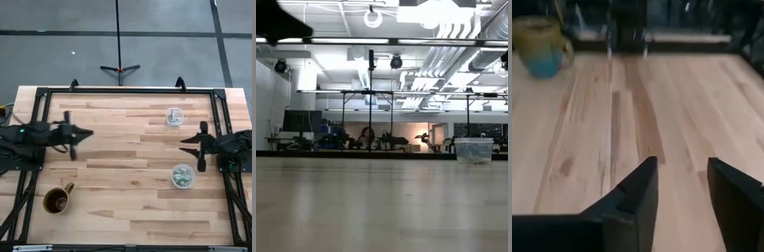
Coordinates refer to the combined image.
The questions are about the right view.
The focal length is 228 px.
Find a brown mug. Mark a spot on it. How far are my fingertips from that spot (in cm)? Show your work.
Where the fingertips would meet: pixel (686, 165), depth ≈ 10.9 cm
Brown mug: pixel (542, 43), depth ≈ 46.1 cm
Forward = object depth − fingertip depth = 46.1 − 10.9 = 35.2 cm
Right of the fingertips ≈ -26.1 cm
Down from the fingertips ≈ -18.9 cm
Distance = √(forward² + right² + down²) = √(35.2² + (-26.1)² + (-18.9)²) = 47.7 cm
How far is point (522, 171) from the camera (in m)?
0.323
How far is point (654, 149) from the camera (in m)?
0.382
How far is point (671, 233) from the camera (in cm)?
27.2
